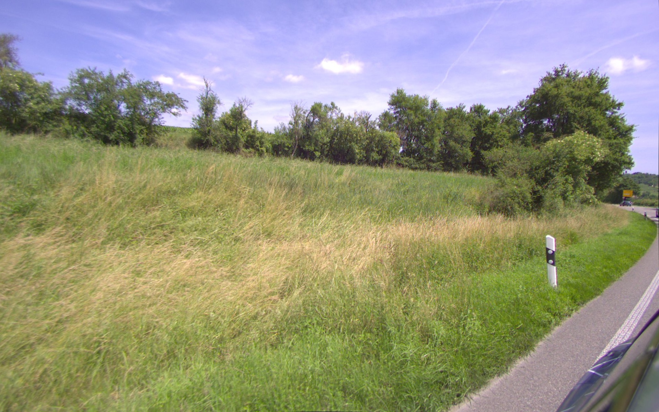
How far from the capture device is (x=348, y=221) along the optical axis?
998cm

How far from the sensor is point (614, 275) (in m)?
6.93

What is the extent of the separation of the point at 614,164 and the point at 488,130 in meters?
18.3

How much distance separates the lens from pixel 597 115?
3146 cm

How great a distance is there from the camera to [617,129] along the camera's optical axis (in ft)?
112

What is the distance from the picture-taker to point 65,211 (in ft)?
19.4

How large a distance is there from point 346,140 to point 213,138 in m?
12.6

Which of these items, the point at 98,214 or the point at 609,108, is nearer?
the point at 98,214

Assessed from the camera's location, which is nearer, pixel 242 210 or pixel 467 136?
pixel 242 210

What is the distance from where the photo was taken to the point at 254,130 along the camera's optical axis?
2879 cm

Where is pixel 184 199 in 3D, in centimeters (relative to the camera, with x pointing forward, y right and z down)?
(785, -323, -7)

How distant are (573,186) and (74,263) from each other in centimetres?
2887

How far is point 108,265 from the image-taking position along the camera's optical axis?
5.50 m

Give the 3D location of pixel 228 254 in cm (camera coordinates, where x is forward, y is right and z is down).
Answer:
(611, -173, 91)

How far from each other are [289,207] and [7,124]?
70.1 ft

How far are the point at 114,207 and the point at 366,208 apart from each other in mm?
7094

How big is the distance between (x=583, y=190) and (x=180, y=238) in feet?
105

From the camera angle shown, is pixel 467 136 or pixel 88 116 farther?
pixel 467 136

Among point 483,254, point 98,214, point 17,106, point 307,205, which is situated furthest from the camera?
point 17,106

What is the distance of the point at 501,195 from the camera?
55.7 feet

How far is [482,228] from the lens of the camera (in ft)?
30.3

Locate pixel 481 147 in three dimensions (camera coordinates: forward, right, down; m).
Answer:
(51.31, 23.60, -7.96)

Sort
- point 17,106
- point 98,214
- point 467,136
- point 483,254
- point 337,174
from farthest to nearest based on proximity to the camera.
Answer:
point 467,136, point 17,106, point 337,174, point 483,254, point 98,214
